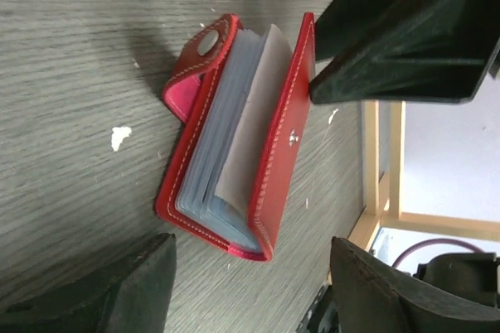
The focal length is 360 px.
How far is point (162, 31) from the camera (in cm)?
13.8
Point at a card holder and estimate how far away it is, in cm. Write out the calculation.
Location: (235, 89)
Edge pixels: (202, 237), (253, 32)
Size in the image = sqrt((253 - 202)**2 + (237 - 32)**2) = 211 px
True size ~ 9.4 cm
Distance = focal length * true size / size in the image = 360 * 9.4 / 211 = 16.0 cm
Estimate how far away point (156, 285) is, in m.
0.12
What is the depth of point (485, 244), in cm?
42.2
